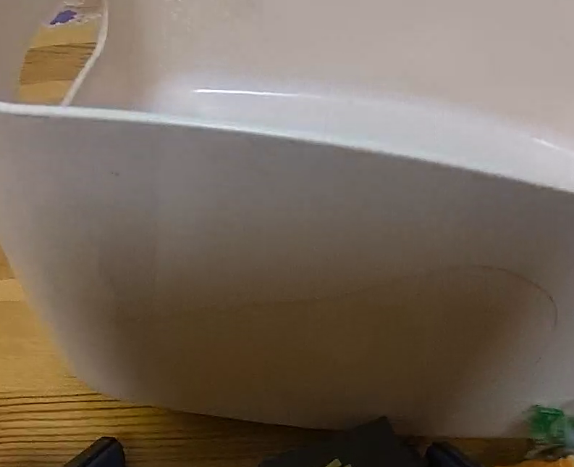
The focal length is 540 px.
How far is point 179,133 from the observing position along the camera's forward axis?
0.069m

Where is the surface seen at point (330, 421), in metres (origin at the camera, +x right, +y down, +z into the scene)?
(0.013, 0.053, 0.147)

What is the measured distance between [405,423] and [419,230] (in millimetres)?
87

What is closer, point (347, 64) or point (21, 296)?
point (21, 296)

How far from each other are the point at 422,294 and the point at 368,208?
24 millimetres

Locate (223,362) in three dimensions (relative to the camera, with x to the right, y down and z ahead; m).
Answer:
(-0.015, 0.030, 0.121)

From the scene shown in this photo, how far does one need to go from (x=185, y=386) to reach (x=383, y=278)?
6.9 cm

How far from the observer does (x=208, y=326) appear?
108mm

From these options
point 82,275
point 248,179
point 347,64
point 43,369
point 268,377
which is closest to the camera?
point 248,179

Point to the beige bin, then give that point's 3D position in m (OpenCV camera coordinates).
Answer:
(347, 149), at (0.008, -0.011, 0.069)

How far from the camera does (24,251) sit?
99mm

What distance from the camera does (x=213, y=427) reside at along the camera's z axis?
161mm

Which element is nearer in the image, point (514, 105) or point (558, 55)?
point (558, 55)

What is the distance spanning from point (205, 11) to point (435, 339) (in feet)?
0.669

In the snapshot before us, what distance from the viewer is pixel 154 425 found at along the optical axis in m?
0.158

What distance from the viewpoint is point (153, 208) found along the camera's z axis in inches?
3.19

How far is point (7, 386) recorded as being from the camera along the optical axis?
16.0 cm

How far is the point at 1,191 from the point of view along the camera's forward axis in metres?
0.085
